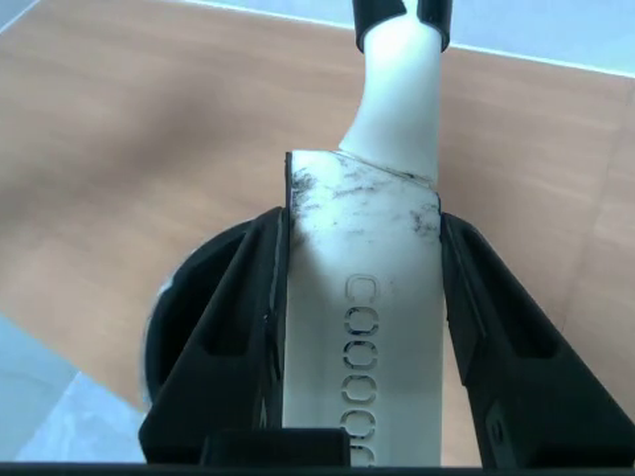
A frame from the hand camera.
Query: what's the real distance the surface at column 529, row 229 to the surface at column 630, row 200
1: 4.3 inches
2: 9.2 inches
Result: 1
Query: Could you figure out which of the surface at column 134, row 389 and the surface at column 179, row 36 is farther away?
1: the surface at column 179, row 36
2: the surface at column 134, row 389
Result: 1
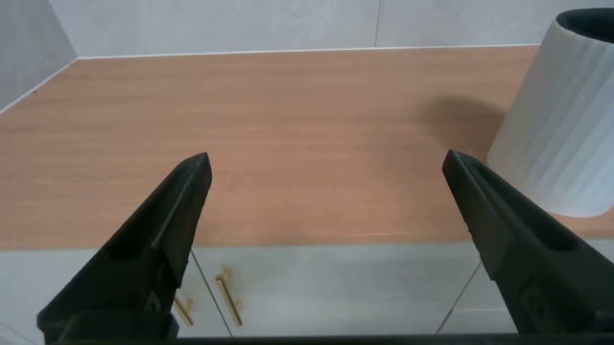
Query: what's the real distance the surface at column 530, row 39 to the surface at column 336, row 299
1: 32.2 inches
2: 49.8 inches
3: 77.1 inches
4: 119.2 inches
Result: 1
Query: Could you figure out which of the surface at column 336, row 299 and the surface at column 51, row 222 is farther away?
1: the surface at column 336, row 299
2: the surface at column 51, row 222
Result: 1
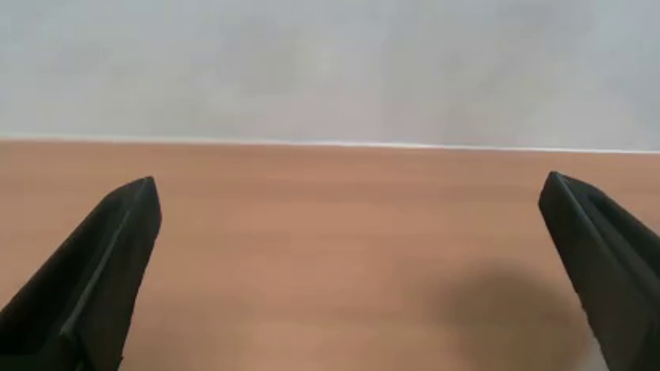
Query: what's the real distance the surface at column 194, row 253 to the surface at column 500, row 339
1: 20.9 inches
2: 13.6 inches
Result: 2
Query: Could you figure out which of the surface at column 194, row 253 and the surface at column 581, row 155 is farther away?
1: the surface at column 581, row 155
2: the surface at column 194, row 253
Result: 1
